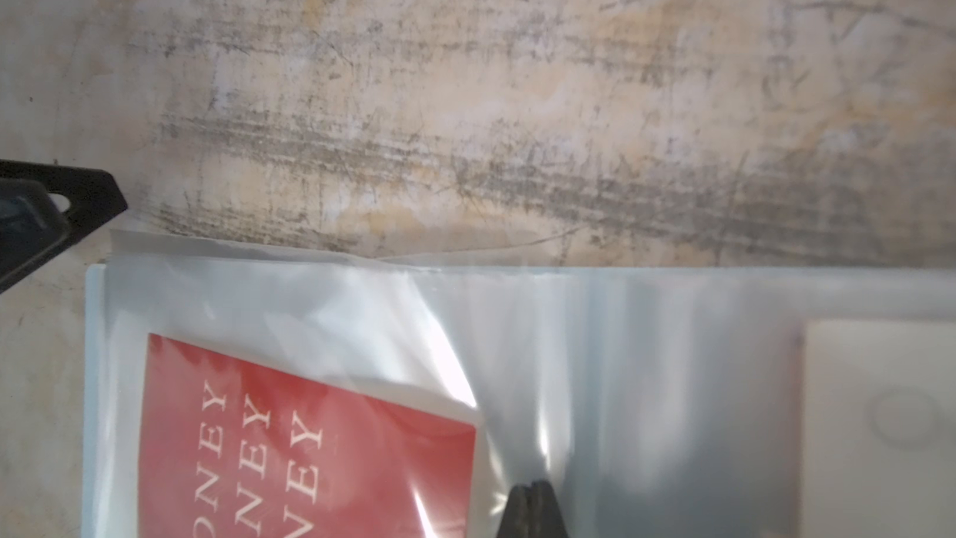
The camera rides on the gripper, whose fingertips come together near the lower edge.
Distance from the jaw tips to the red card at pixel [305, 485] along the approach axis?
Around 1.2 cm

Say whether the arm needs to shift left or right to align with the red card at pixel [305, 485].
Left

